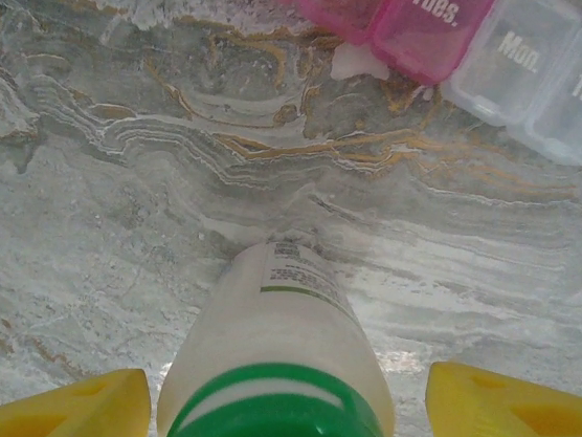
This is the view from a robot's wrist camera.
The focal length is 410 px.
camera to the pill box at pixel (440,21) distance pls
In m, please. Tell me briefly. It's 0.130m away.
Say the depth of the spot at (178,242). In m, please. Tell me briefly. Its depth is about 0.160m.
Does the white bottle at pixel (277,314) lie beyond 0.2m of the camera? No
Which is farther from the spot the photo was taken from, the spot at (15,216) or the spot at (561,15)? Tell me briefly. The spot at (15,216), I'd say.
